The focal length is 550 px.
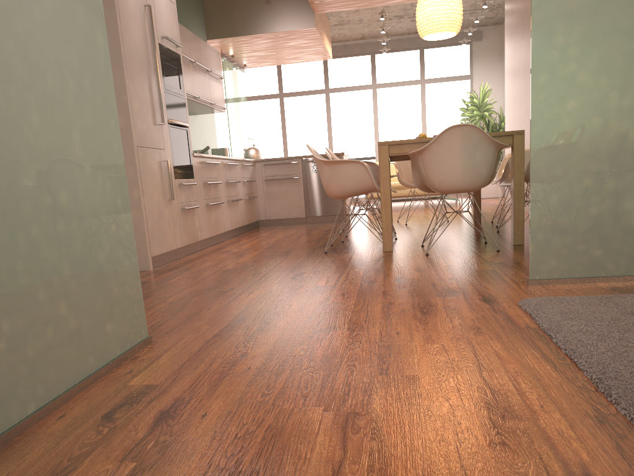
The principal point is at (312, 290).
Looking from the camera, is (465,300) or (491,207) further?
(491,207)

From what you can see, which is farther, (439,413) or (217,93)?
(217,93)

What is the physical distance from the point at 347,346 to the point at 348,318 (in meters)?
0.38

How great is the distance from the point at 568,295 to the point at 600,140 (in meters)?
0.73

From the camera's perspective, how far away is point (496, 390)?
4.70 feet

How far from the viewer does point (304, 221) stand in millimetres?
7385

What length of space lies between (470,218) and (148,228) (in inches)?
153

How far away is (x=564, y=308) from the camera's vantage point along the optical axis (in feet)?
6.89

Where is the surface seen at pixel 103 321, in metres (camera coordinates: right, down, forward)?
(-0.69, 0.10, 1.80)

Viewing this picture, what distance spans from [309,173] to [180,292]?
14.6ft

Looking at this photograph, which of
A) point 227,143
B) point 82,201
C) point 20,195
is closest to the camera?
point 20,195

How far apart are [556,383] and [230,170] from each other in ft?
17.2

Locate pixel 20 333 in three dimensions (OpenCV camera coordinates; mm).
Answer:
(-750, 109, 1402)

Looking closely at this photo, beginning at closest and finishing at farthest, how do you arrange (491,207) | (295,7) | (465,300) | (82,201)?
(82,201) → (465,300) → (295,7) → (491,207)

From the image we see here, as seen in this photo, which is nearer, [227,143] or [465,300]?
[465,300]

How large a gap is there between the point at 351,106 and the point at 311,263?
8.90 m

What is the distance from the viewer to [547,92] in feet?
8.07

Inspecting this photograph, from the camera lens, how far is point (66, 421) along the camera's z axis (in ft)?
4.69

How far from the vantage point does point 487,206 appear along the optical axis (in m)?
8.30

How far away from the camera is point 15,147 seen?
4.63 feet

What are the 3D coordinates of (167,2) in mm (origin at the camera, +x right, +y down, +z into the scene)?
(-1227, -2437, 4613)

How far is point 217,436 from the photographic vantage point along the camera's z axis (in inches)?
50.5

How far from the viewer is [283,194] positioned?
734cm
